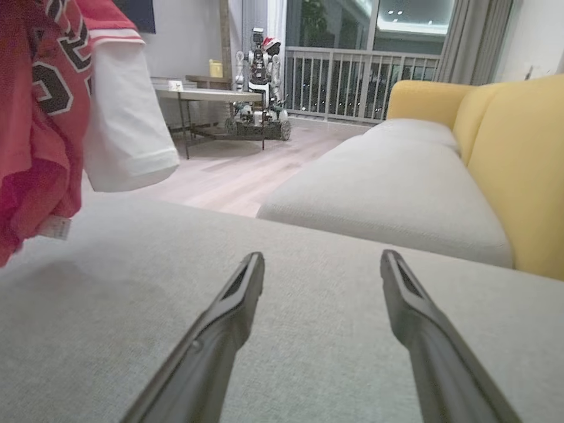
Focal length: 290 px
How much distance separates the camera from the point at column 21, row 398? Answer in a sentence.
The distance from the camera to the point at column 21, row 398 is 207 millimetres.
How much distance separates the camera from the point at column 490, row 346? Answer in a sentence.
The distance from the camera to the point at column 490, row 346 is 227 millimetres.
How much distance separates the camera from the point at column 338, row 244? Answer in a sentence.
The distance from the camera to the point at column 338, row 244 is 409 millimetres.
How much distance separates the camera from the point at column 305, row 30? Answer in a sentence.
The distance from the camera to the point at column 305, row 30 is 4076 millimetres.
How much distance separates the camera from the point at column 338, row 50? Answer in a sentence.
The distance from the camera to the point at column 338, row 50 is 3871 millimetres.
